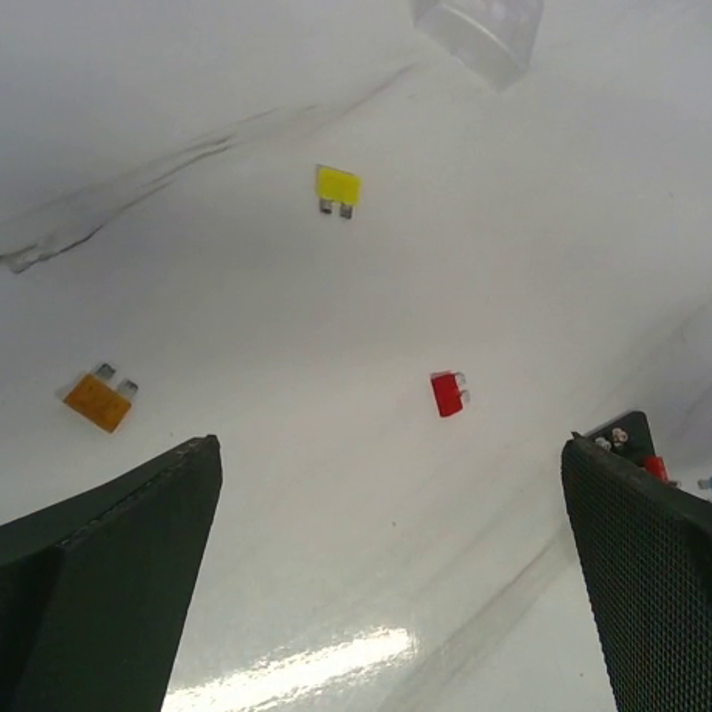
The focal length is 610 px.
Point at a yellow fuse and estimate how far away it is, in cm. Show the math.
Location: (336, 186)
Endpoints: (316, 188), (358, 198)
Apparent size = sqrt((358 - 316)^2 + (198 - 188)^2) = 43 px
True size: about 1.9 cm
Distance from the camera = focal length * true size / apparent size = 610 * 1.9 / 43 = 27.0 cm
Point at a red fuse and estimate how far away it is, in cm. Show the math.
Location: (446, 384)
Endpoints: (446, 371), (455, 412)
Apparent size = sqrt((455 - 446)^2 + (412 - 371)^2) = 42 px
True size: about 2.0 cm
Distance from the camera = focal length * true size / apparent size = 610 * 2.0 / 42 = 29.0 cm
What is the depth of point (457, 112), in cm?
30.1
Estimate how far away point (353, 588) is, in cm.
25.5
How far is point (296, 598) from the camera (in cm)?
24.2
